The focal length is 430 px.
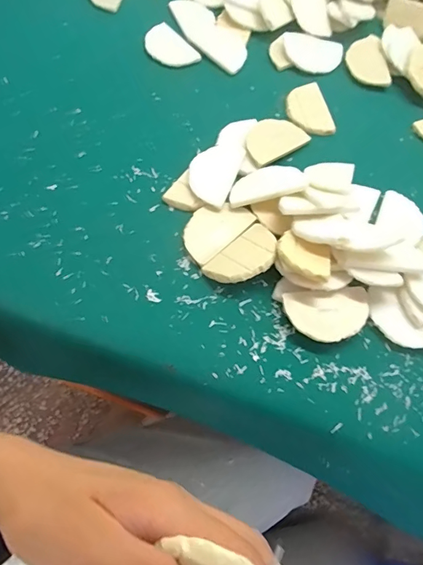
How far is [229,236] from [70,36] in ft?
1.04

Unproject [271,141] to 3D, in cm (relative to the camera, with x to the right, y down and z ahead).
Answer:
(5.9, -13.9, 42.7)

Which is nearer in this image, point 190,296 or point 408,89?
point 190,296

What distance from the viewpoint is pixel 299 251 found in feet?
1.17

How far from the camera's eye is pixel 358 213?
384 mm

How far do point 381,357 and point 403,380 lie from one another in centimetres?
2.3

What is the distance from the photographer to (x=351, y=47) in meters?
0.49

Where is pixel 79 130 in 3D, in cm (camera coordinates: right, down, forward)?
(-13.2, -15.1, 43.4)

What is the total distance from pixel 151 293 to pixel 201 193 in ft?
0.35

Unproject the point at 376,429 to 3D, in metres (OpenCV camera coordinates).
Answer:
(0.123, 0.110, 0.325)

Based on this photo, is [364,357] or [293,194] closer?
[364,357]

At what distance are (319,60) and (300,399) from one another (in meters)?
0.37

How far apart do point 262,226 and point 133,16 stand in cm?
31.8

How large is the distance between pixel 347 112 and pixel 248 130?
11.2cm

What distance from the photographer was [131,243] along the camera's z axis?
0.38m

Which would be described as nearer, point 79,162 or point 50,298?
point 50,298

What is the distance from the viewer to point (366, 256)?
347mm

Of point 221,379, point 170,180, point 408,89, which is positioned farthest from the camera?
point 408,89

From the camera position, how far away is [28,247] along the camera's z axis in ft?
1.24

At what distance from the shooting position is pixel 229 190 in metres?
0.40

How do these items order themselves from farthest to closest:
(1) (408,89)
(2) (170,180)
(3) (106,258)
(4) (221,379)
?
1. (1) (408,89)
2. (2) (170,180)
3. (3) (106,258)
4. (4) (221,379)

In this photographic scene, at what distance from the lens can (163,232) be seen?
388 mm

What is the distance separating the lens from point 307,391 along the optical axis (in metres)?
0.33
